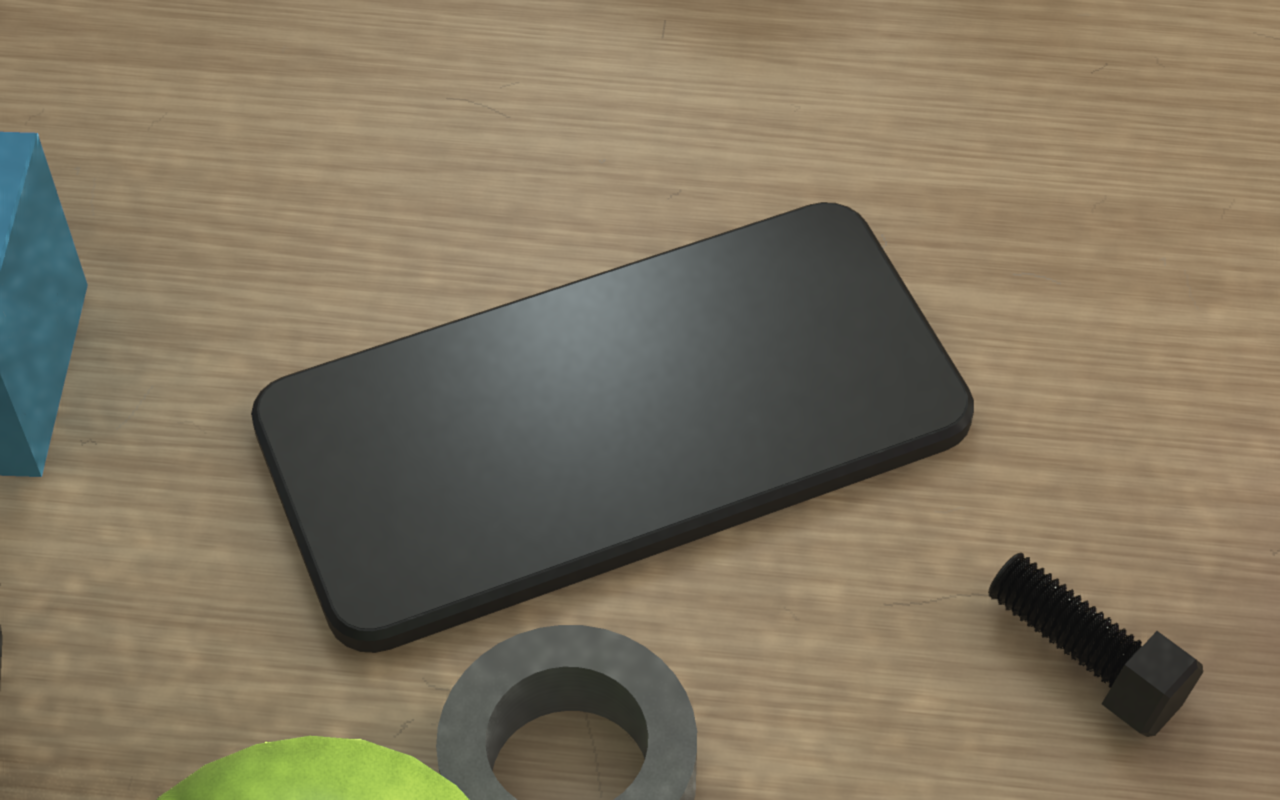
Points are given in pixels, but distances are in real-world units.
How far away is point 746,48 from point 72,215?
173 millimetres

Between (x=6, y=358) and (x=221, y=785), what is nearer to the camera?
(x=221, y=785)

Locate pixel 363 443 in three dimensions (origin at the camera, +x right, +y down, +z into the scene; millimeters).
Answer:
(-61, 10, 496)

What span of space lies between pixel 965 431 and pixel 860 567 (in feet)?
0.14

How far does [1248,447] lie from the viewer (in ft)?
1.66

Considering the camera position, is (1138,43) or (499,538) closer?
(499,538)

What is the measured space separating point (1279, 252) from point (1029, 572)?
121 millimetres

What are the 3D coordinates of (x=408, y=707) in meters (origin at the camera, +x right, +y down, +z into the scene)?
(-0.048, 0.064, 0.468)

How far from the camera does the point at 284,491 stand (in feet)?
1.61

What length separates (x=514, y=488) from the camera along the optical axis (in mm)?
489

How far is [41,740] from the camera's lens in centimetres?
46.4

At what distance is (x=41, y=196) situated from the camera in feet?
1.62

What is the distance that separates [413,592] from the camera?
0.47 meters

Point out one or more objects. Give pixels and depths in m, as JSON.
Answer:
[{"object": "phone", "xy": [603, 423], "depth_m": 0.499}]

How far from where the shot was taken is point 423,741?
0.46 metres

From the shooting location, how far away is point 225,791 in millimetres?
382

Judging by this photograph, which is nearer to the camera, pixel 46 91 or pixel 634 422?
pixel 634 422

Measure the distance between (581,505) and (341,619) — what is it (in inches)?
2.24
